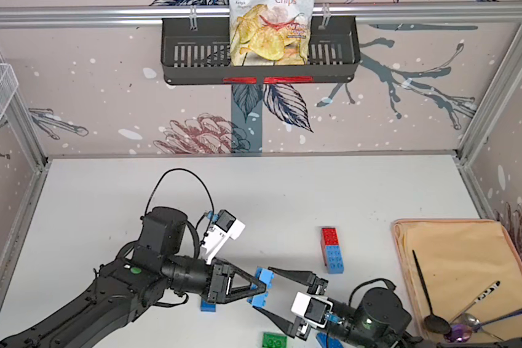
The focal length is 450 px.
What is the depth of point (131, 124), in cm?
120.7
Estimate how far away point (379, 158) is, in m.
1.251
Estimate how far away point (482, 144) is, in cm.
120.6
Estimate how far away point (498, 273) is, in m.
0.989
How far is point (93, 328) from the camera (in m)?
0.534
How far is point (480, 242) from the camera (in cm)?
104.5
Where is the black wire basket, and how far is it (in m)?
(195, 50), 0.963 m
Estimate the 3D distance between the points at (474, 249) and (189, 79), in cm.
74.9
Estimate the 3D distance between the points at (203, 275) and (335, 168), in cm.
63.0
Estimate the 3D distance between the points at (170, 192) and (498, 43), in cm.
88.4
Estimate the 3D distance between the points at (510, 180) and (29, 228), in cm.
118.5
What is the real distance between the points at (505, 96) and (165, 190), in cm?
92.0
